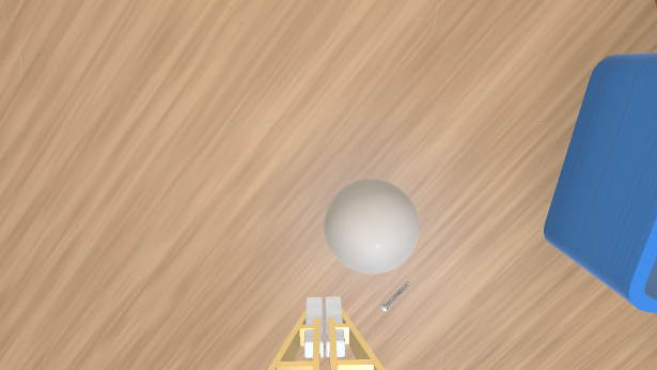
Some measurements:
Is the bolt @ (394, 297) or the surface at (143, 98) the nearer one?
surface at (143, 98)
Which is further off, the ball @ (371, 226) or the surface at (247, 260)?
surface at (247, 260)
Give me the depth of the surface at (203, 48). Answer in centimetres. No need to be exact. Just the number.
23
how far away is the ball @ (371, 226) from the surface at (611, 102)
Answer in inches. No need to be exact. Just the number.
6
